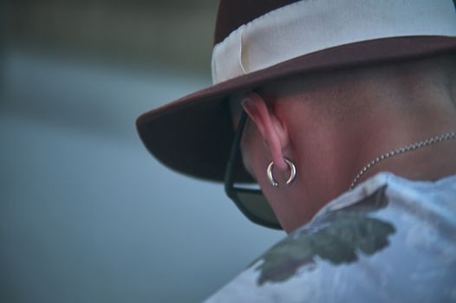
- How far off is pixel (x=388, y=199) from whoever took this picture? In centimetres, please.
- ~52.0 cm.
- Any idea how far pixel (x=171, y=260) is from the silver hoop earring at (x=291, y=172)? In centimetres, please.
- ~44.2 cm.
- Give me the depth of the sunglasses. In centimetres, please.
- ~77.3 cm.
- Checking: how far is the silver hoop earring from my camera right now? In centimetres, please.
- ~61.5 cm.
- Which is further off, pixel (x=450, y=219) or pixel (x=171, y=260)?
- Pixel (x=171, y=260).
